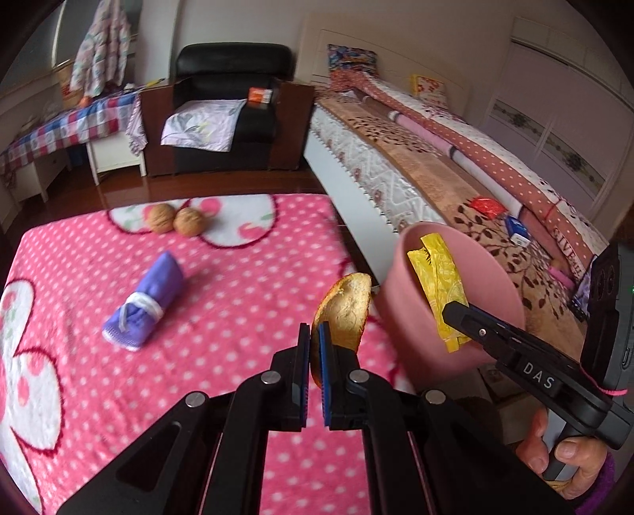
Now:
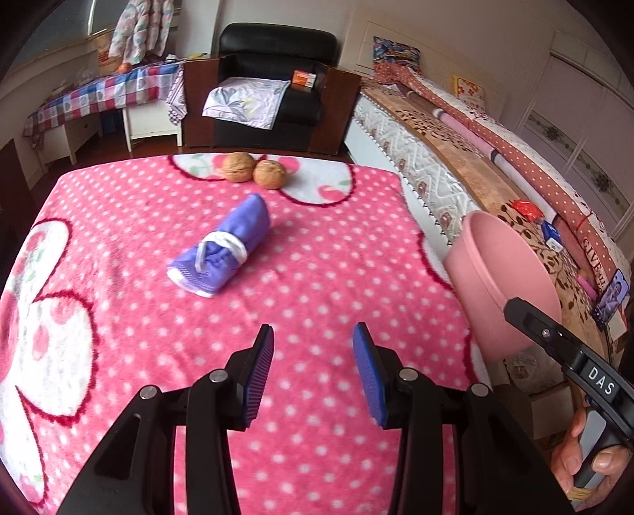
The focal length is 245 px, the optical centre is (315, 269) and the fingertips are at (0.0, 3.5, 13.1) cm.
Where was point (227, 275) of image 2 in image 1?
[147, 331]
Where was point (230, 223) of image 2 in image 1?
[145, 283]
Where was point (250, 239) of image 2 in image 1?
[163, 296]
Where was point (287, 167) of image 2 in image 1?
[207, 211]
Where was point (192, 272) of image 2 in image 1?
[118, 331]
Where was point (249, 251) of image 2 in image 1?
[165, 307]
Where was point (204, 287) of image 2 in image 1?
[130, 343]
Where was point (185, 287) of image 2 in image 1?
[117, 343]
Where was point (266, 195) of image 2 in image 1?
[187, 243]
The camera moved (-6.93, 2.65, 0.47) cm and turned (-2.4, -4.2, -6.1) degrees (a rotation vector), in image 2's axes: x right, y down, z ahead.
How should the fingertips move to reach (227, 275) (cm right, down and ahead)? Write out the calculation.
In image 1: (147, 331)
Lens distortion: too large to triangulate
Estimated depth ≈ 17.4 cm
Right of the camera ≈ -6.5 cm
Down from the camera ≈ 0.5 cm
From the fingertips = (right, down, depth) − fingertips = (-6.5, 0.5, 17.4) − (0.0, 3.5, 13.1) = (-6.5, -3.0, 4.3) cm
Between the fingers? no
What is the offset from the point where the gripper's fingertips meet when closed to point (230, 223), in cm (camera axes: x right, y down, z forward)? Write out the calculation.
In image 1: (145, 283)
Lens distortion: too large to triangulate
Estimated depth ≈ 18.3 cm
Right of the camera ≈ -6.8 cm
Down from the camera ≈ -3.6 cm
From the fingertips = (right, down, depth) − fingertips = (-6.8, -3.6, 18.3) − (0.0, 3.5, 13.1) = (-6.8, -7.1, 5.2) cm
Between the fingers? no
